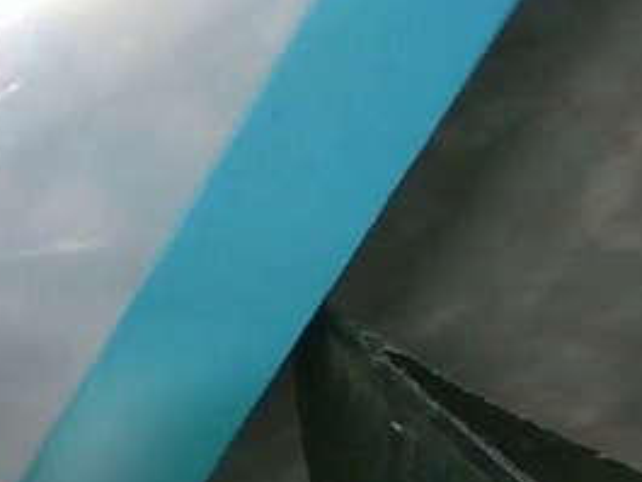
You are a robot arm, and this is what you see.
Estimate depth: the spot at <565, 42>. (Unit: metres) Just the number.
0.151
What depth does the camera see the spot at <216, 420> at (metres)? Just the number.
0.136
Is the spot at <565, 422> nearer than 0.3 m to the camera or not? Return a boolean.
True
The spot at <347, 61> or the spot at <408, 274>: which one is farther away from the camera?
spot at <408, 274>
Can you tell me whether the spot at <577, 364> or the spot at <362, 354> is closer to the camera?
spot at <362, 354>
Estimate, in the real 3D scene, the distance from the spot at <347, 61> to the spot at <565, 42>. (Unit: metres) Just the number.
0.035
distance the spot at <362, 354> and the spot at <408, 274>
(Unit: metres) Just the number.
0.032
